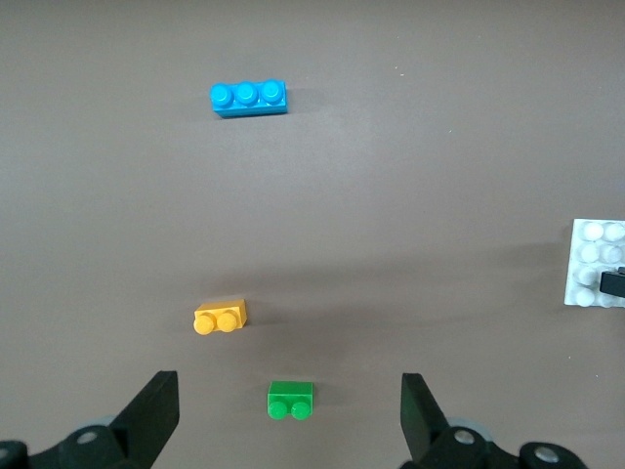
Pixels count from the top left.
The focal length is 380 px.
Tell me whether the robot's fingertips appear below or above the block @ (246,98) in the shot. Below
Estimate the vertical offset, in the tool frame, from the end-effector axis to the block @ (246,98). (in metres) Up by 0.210 metres
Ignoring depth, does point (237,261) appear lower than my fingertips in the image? No
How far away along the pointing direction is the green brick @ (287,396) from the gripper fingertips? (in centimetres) Approximately 35.1 centimetres
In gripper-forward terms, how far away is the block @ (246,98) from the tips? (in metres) Approximately 0.327 metres
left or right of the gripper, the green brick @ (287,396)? Left
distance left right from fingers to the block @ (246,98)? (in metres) Left by 0.076 metres
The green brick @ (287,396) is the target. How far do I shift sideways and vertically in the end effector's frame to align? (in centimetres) Left by 3.0 centimetres; down by 19.1 centimetres
